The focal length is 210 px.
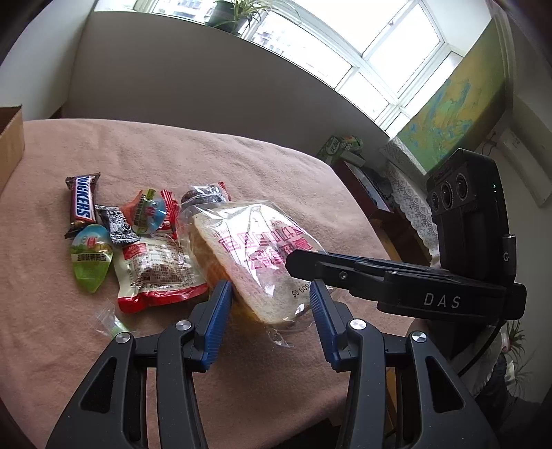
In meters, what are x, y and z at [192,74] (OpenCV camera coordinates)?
(-0.248, -0.486, 0.498)

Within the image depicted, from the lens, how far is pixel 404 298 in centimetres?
7.9

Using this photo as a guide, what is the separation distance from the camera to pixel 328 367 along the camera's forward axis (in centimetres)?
17.7

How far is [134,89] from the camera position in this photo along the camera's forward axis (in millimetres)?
451

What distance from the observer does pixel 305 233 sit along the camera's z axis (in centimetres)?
16.9

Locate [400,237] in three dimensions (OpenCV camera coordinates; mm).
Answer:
(892, 50, 1288)

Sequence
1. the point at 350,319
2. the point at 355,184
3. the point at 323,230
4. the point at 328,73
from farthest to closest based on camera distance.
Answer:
1. the point at 328,73
2. the point at 355,184
3. the point at 323,230
4. the point at 350,319

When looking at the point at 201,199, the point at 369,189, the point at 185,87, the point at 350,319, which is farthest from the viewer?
the point at 369,189

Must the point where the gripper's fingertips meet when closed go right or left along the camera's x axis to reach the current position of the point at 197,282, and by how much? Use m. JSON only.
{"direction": "left", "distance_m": 0.059}

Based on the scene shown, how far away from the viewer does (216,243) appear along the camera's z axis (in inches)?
5.11

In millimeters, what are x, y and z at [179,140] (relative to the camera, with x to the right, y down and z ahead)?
(-134, -131, 268)

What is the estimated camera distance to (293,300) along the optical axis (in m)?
0.12

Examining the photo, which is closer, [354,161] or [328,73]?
[354,161]

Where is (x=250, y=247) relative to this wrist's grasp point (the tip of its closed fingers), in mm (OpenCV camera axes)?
(-14, -24, 6)

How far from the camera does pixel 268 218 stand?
167mm

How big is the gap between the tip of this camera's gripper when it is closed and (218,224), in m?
0.05

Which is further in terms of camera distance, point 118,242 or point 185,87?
point 185,87

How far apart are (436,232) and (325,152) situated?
753mm

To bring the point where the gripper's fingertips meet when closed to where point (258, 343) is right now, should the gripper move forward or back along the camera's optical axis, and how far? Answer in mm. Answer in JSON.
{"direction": "forward", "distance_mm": 32}

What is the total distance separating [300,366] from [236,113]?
0.76 metres

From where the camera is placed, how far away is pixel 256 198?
27.5 centimetres

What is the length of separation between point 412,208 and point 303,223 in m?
1.08

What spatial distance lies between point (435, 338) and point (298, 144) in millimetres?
912

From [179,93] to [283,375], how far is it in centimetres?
74.9

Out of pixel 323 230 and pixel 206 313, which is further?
pixel 323 230

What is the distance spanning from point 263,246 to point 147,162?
0.18m

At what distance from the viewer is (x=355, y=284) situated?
0.10 meters
